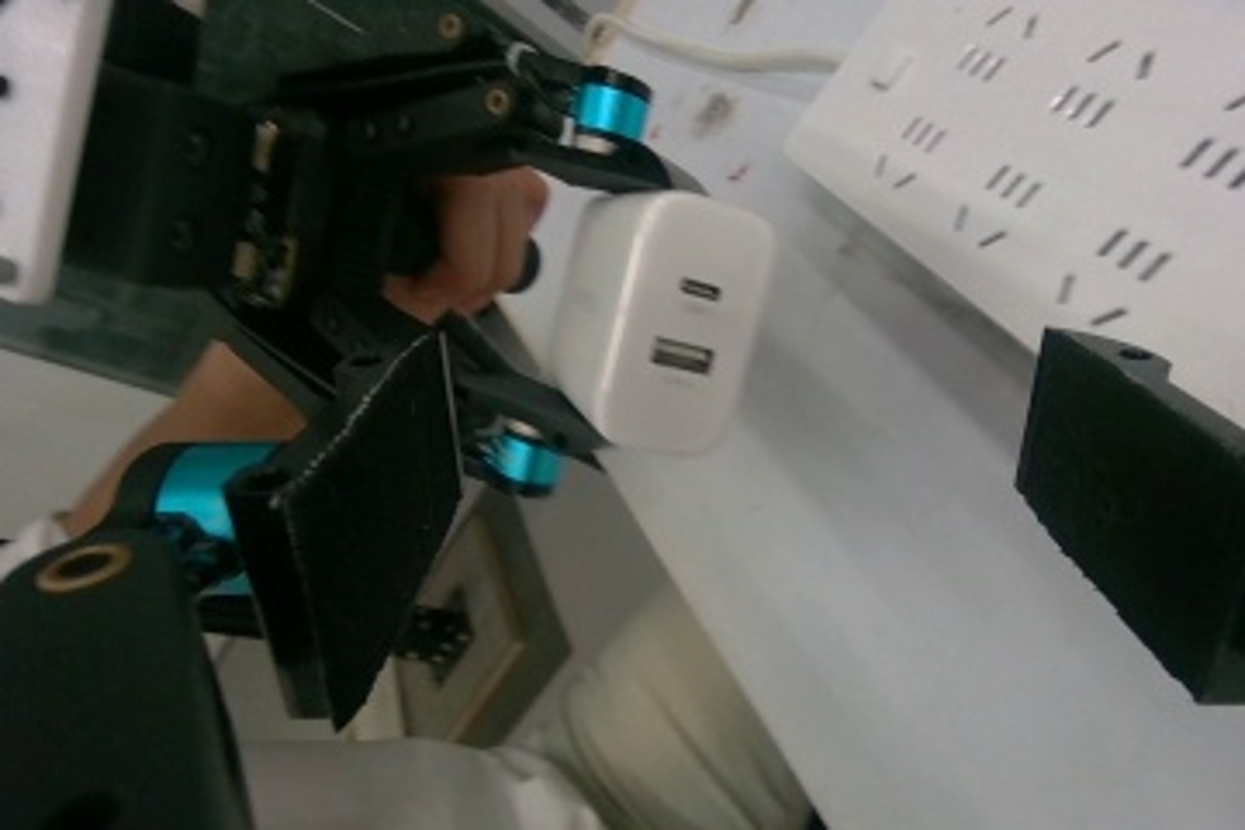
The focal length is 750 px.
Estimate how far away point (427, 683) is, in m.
1.81
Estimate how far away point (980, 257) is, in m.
0.20
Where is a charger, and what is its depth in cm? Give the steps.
Location: (665, 319)
Edges: (621, 448), (691, 194)
Size in pixels = √((691 - 621)² + (448 - 194)²) = 263 px
Actual size ≈ 4.7 cm
Distance from the camera = focal length · actual size / size in pixels = 750 · 4.7 / 263 = 13.4 cm
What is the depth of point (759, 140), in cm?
34.6
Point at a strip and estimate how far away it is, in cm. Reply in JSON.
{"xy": [1160, 157], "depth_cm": 17.3}
